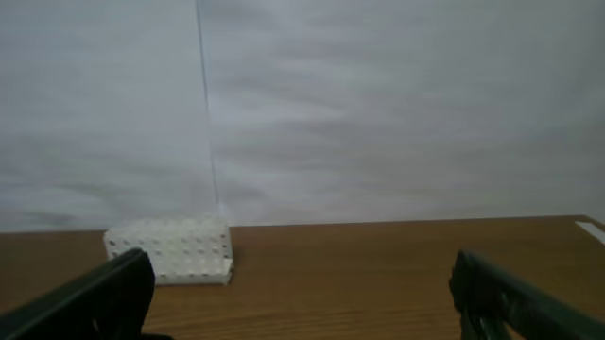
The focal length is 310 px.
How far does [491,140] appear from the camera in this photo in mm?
602

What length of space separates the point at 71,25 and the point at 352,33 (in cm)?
50.8

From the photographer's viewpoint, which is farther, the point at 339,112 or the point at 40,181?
the point at 40,181

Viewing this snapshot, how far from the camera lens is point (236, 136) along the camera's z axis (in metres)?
0.617

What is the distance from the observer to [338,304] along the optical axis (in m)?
0.432

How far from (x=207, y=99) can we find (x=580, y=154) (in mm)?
740

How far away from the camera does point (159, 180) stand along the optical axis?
64.8 centimetres

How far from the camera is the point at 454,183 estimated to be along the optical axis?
0.631m

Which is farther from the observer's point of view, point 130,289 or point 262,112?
point 262,112

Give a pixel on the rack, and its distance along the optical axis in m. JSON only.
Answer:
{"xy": [170, 250], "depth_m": 0.474}

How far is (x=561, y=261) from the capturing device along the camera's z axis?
50.4 centimetres

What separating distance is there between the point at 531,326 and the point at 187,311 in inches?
17.87

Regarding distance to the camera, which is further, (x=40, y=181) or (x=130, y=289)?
(x=40, y=181)

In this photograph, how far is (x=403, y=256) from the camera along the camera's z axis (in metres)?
0.539

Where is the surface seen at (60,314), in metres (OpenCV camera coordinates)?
(-0.051, 0.030, 0.065)

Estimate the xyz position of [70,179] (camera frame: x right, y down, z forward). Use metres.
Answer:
(-0.489, 0.015, 0.651)

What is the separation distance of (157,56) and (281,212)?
388mm

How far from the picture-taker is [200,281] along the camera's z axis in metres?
0.490
